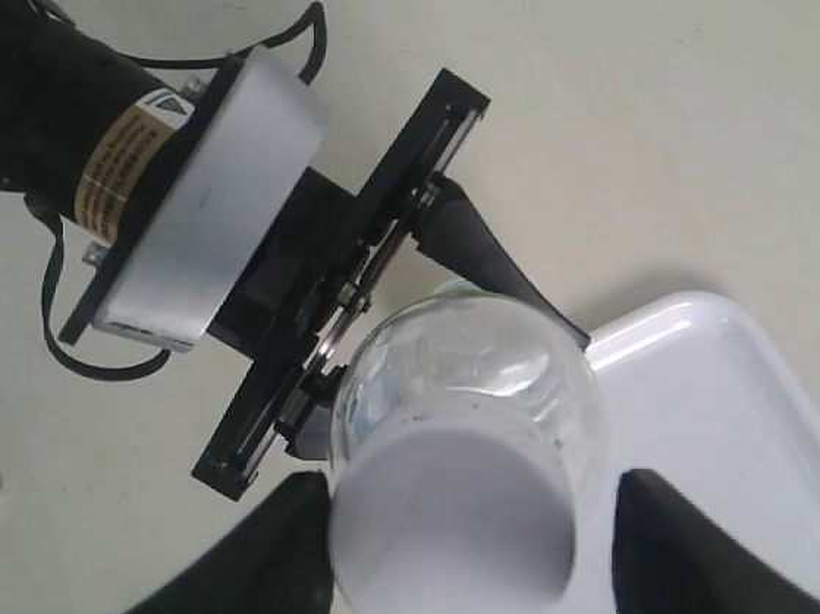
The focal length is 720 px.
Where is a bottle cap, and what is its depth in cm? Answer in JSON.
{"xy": [452, 544], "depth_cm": 10.2}
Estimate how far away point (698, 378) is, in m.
0.336
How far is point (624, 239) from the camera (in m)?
0.362
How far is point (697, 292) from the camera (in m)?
0.348
